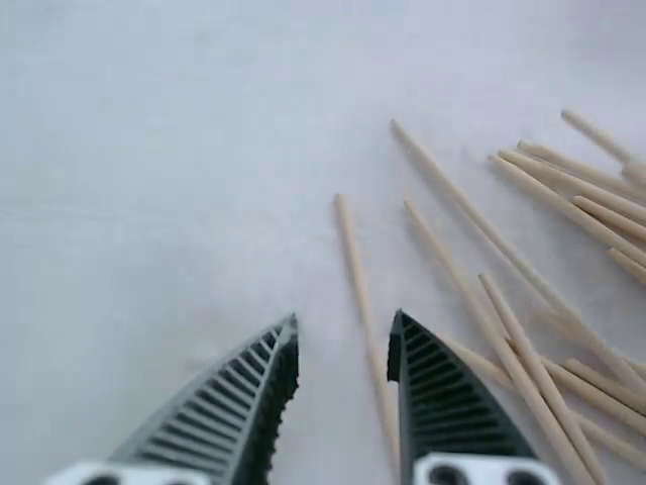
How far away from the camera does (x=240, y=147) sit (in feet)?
0.721

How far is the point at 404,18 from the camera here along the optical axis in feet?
0.766

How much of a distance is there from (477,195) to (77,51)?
0.235 m

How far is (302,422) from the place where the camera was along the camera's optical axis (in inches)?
6.70

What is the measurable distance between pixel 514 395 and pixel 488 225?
0.063 metres

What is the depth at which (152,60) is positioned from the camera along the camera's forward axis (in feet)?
0.825

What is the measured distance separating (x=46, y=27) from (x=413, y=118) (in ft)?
0.755

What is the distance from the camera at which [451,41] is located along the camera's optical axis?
0.223m

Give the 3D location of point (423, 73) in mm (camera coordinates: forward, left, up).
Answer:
(219, -52, 78)

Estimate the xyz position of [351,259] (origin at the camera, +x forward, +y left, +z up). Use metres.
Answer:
(0.188, -0.016, -0.009)

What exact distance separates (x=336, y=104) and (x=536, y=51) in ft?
0.310

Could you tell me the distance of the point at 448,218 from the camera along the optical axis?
0.189m

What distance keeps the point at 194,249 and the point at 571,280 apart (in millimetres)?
153

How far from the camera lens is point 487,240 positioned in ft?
0.599

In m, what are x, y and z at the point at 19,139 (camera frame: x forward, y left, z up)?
(0.246, 0.158, 0.052)

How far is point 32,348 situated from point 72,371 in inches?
0.93

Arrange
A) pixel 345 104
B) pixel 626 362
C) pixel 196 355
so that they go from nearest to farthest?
pixel 626 362, pixel 196 355, pixel 345 104

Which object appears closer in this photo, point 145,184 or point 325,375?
point 325,375

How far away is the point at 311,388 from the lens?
0.174m

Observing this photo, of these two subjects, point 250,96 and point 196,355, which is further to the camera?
point 250,96

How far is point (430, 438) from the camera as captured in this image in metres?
0.096

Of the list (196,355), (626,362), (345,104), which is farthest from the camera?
(345,104)

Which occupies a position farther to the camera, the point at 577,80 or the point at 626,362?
the point at 577,80
